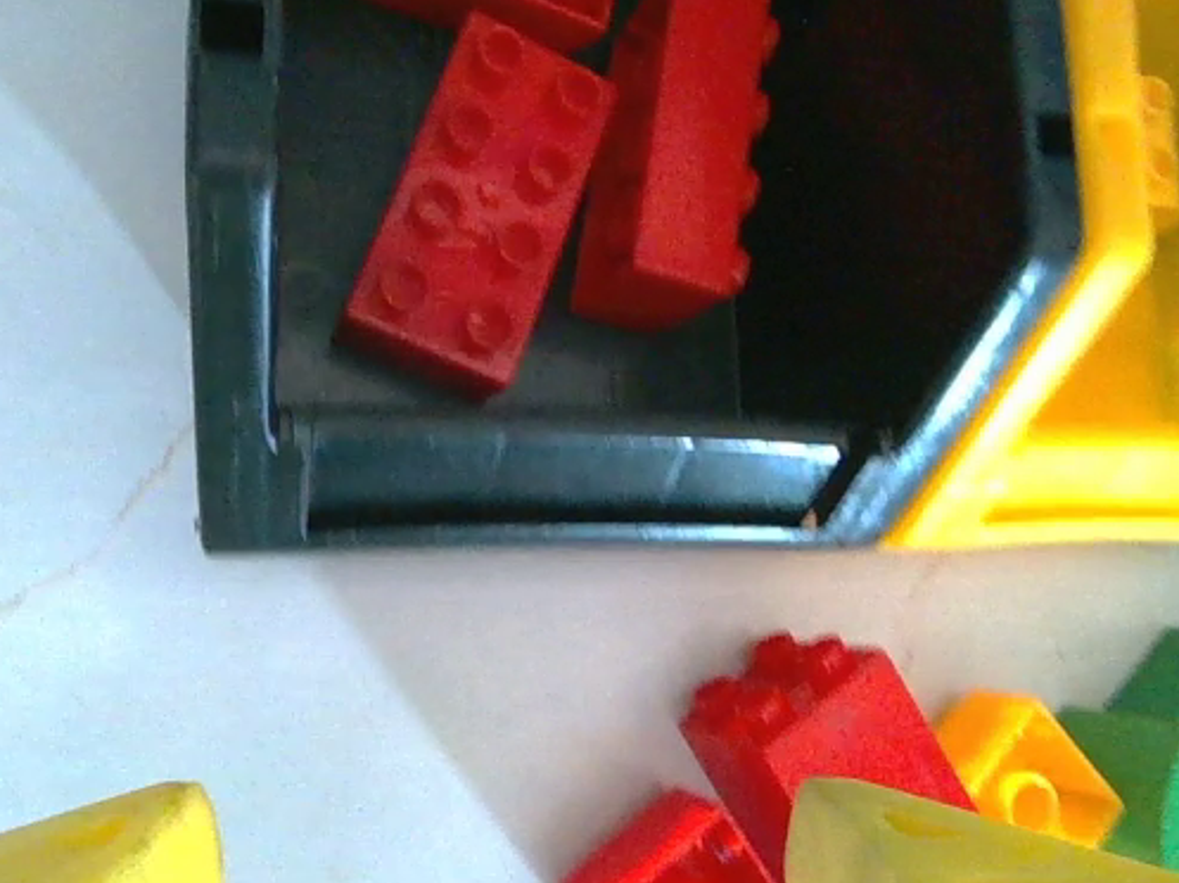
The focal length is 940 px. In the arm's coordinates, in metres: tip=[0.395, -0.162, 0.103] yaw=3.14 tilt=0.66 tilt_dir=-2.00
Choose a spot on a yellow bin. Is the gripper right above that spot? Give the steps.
Yellow bin: pixel (1111, 430)
Spot straight below the gripper: (365, 733)
Gap right in the picture: about 0.130 m
Gap up in the picture: about 0.053 m
Picture right, in the arm's axes = (cos(yaw), sin(yaw)) = (cos(3.14), sin(3.14)) = (-1.000, 0.002)
Picture up, in the arm's axes = (-sin(yaw), cos(yaw)) = (-0.002, -1.000)
Move = gap right * picture right + gap up * picture up = 0.130 * (-1.000, 0.002) + 0.053 * (-0.002, -1.000) = (-0.130, -0.053) m
New position = tip + move = (0.395, -0.162) + (-0.130, -0.053) = (0.265, -0.215) m
Length of the move = sqrt((-0.130)^2 + (-0.053)^2) = 0.140 m
Lined up (within 0.02 m)? 0.140 >= 0.02, so no
